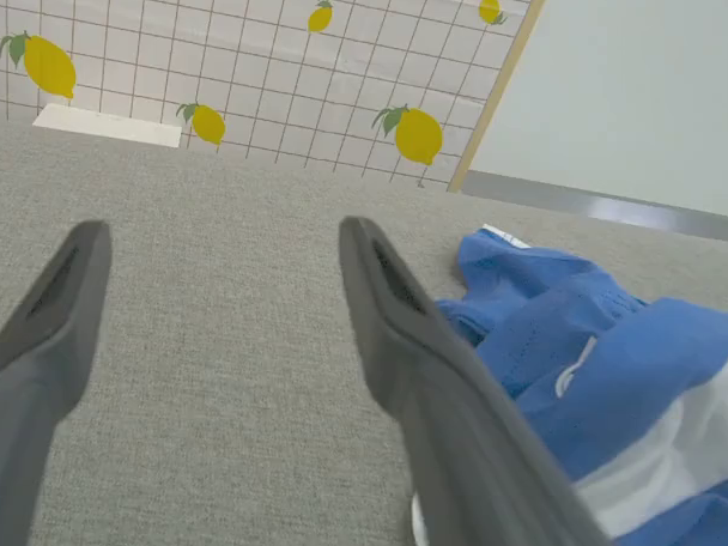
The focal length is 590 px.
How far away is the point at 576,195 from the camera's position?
130.2cm

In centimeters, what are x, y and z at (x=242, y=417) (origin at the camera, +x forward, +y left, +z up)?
(22.5, 4.6, -5.4)

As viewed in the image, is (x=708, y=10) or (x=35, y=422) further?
(x=708, y=10)

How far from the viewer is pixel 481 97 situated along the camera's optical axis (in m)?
0.94

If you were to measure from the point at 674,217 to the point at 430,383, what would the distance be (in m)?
1.45

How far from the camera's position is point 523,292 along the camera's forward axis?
0.31 m

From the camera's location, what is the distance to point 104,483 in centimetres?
18.6

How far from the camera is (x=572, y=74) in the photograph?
112.8cm

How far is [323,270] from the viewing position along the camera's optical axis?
31.5cm

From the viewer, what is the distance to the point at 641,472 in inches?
8.28

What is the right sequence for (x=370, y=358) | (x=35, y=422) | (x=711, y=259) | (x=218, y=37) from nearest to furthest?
(x=35, y=422)
(x=370, y=358)
(x=711, y=259)
(x=218, y=37)

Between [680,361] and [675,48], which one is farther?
[675,48]

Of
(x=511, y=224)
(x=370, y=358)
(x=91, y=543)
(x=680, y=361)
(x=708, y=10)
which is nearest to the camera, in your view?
(x=370, y=358)

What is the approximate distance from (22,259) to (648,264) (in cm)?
40.0

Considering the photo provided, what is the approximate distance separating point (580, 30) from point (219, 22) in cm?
63.4

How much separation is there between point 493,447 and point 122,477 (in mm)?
158

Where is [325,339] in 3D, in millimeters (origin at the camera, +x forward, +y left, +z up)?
(272, 18, -29)

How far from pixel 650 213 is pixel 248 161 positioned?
1161mm

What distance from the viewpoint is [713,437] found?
0.21 meters

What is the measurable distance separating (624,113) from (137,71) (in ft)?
2.93

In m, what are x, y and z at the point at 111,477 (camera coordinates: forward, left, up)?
(0.188, 0.082, -0.068)

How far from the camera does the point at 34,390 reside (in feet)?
0.23

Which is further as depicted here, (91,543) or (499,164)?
(499,164)
